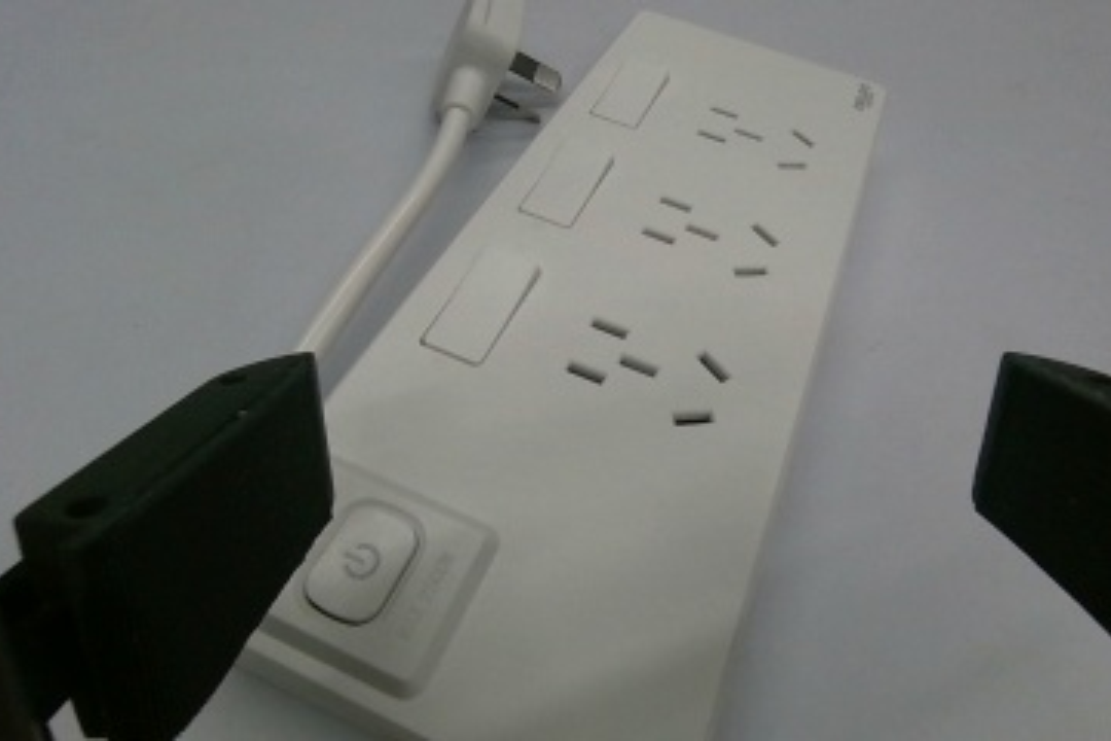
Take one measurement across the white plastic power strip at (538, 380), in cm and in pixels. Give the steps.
Actual span ≈ 8.4 cm
Endpoints: (384, 331), (785, 458)
Span in pixels = √((785 - 384)² + (458 - 331)²) = 421 px
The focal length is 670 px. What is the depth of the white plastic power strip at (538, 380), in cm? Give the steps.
Depth = focal length × actual span / span in pixels = 670 × 8.4 / 421 = 13.4 cm
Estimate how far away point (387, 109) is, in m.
0.215
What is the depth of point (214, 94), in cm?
21.0
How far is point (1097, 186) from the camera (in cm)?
23.0
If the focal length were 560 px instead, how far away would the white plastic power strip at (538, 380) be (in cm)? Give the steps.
Depth = focal length × actual span / span in pixels = 560 × 8.4 / 421 = 11.2 cm
